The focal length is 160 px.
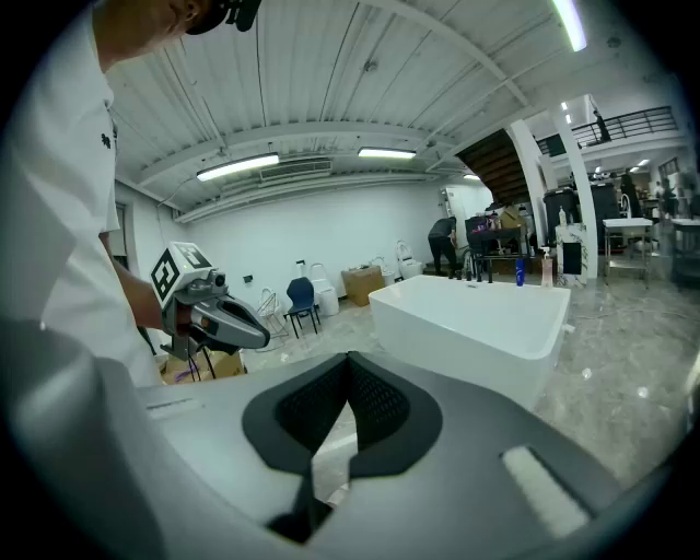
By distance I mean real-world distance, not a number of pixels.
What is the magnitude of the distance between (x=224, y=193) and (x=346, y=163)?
2.50 m

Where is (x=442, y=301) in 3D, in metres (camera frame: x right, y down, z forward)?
(0.651, 0.193, 1.086)

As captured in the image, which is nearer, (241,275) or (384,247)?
(241,275)

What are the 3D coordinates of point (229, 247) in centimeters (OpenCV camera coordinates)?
(-253.9, -55.5, 296.4)

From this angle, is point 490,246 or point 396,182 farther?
point 396,182

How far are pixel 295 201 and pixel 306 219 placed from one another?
18.03 inches

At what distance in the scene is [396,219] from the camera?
13.323 feet

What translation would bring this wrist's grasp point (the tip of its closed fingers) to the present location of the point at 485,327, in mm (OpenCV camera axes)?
(650, 203, 541)

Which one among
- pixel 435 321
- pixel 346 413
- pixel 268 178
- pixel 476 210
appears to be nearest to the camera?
pixel 435 321

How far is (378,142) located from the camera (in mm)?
2573

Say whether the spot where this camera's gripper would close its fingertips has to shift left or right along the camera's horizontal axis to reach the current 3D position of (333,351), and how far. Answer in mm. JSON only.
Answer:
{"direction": "left", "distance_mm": 203}

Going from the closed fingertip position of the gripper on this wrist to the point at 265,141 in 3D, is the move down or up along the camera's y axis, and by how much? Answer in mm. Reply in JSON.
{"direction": "up", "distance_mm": 1773}

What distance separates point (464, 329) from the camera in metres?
0.69

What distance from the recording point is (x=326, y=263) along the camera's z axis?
3609 millimetres

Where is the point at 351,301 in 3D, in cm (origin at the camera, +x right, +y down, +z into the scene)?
(0.9, 58.1, 353.2)

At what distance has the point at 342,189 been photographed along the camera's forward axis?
359.9cm

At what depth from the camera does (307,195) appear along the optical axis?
3.35 m

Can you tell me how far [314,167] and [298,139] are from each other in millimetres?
675

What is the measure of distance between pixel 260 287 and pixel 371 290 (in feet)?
7.49

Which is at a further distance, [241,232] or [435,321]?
[241,232]

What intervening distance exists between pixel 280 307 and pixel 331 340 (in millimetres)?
1481

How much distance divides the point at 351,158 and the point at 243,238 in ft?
9.13

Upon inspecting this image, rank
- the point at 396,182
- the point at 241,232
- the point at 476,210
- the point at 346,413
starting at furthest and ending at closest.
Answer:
1. the point at 476,210
2. the point at 396,182
3. the point at 241,232
4. the point at 346,413

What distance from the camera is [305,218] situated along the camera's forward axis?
3.41 metres

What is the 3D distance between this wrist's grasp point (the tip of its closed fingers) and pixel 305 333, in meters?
2.62

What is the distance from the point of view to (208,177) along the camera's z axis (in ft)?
5.49

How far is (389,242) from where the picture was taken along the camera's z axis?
403.9 cm
